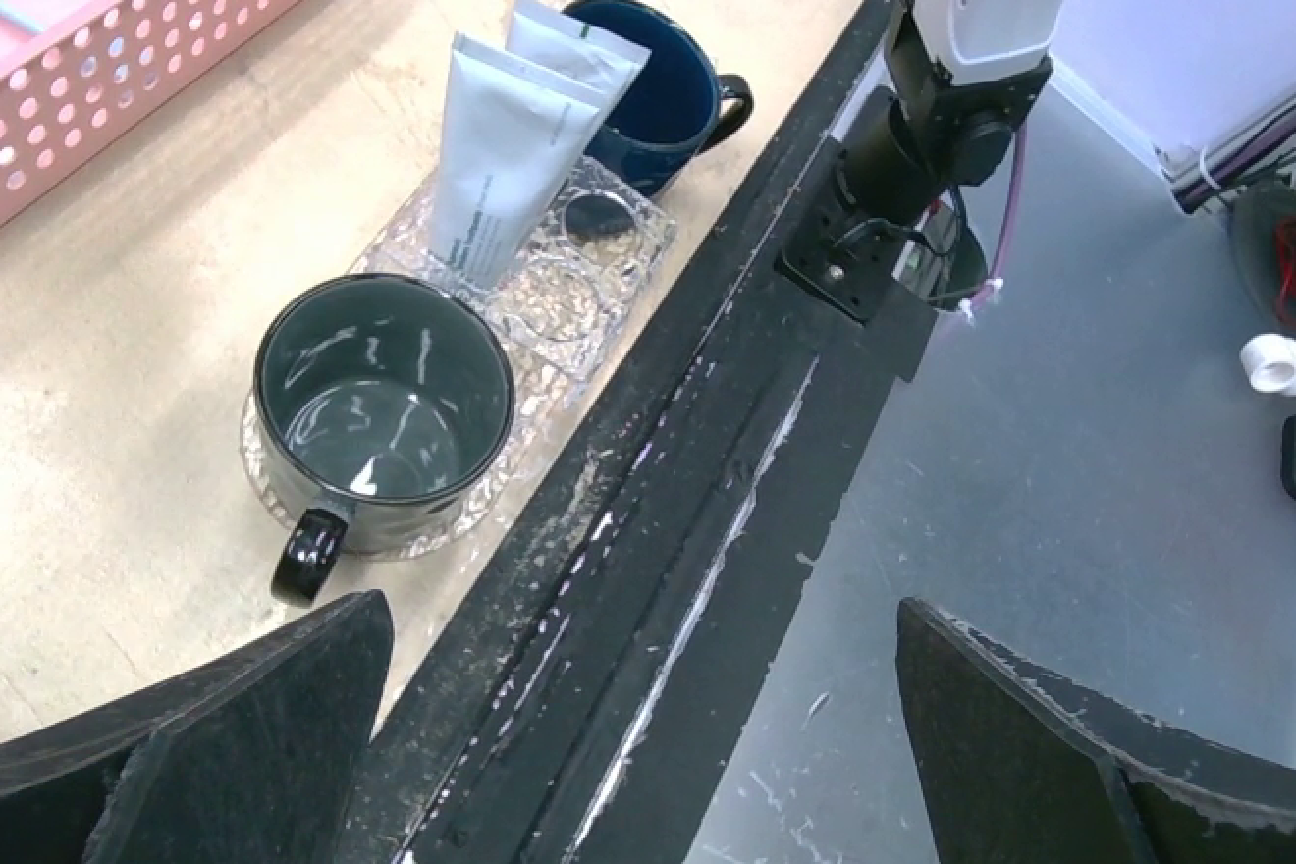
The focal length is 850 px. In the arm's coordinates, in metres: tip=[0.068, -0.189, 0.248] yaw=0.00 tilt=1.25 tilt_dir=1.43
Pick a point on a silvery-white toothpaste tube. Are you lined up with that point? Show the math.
Silvery-white toothpaste tube: pixel (517, 128)
Where the gripper would land if it went straight down: (434, 726)
Error right in the image: about -0.016 m, ignoring height (the point only appears right of the landing spot because of the viewpoint)
Error up in the image: about 0.178 m
Image right, in the arm's axes = (cos(yaw), sin(yaw)) = (cos(0.00), sin(0.00)) = (1.000, 0.000)
Image up, in the arm's axes = (-sin(yaw), cos(yaw)) = (0.000, 1.000)
Move = error right * image right + error up * image up = -0.016 * (1.000, 0.000) + 0.178 * (0.000, 1.000) = (-0.016, 0.178) m
Target = tip + move = (0.068, -0.189) + (-0.016, 0.178) = (0.052, -0.011) m
Length of the move = sqrt((-0.016)^2 + 0.178^2) = 0.179 m
Lined up (within 0.02 m)? 0.179 >= 0.02, so no
